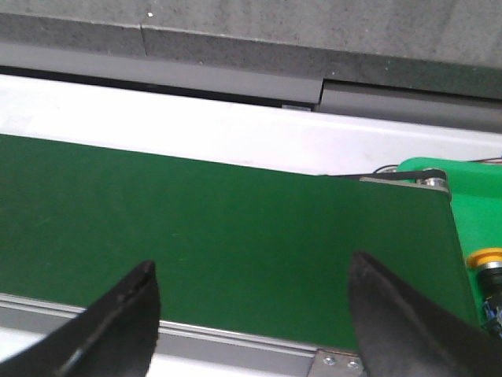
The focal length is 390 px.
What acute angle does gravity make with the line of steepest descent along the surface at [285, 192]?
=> 88°
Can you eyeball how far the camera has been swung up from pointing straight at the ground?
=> 39°
